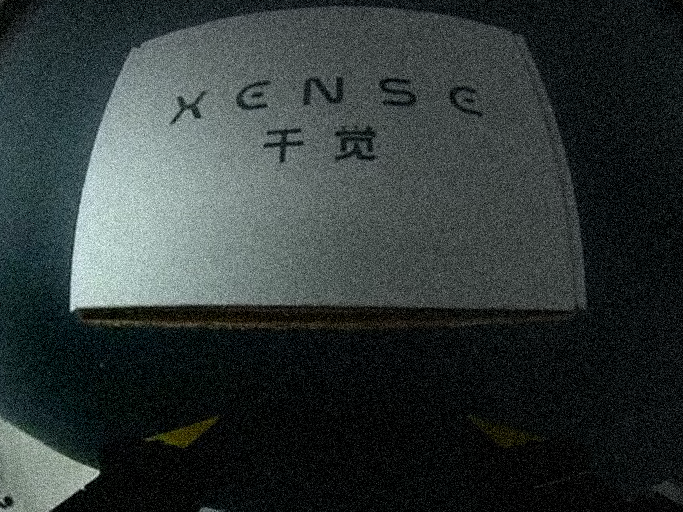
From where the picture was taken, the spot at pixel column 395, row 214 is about 0.10 meters away.
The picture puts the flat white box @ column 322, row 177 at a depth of 0.10 meters.
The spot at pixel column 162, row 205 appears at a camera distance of 0.10 meters.
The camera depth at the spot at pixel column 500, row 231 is 0.10 meters.
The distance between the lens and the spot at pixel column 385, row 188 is 0.10 meters.
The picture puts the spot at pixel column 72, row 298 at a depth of 0.09 meters.
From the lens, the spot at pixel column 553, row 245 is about 0.10 meters away.
